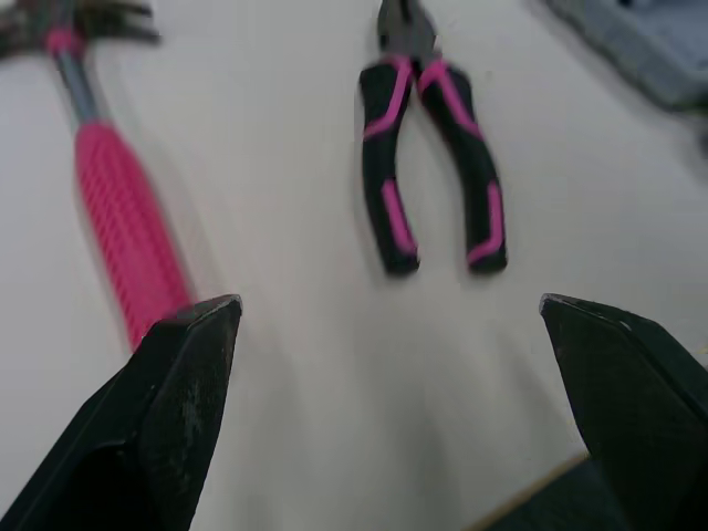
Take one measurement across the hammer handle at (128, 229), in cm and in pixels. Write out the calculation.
True span ≈ 2.1 cm
Edges: (97, 240), (162, 219)
Span in pixels = √((162 - 97)² + (240 - 219)²) = 68 px
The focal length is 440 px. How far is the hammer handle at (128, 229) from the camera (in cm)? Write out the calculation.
Depth = focal length × true span / span in pixels = 440 × 2.1 / 68 = 13.6 cm
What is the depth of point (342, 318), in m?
0.147
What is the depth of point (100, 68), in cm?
18.4
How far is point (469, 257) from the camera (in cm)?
15.6
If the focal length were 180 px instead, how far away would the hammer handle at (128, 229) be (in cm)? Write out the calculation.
Depth = focal length × true span / span in pixels = 180 × 2.1 / 68 = 5.6 cm
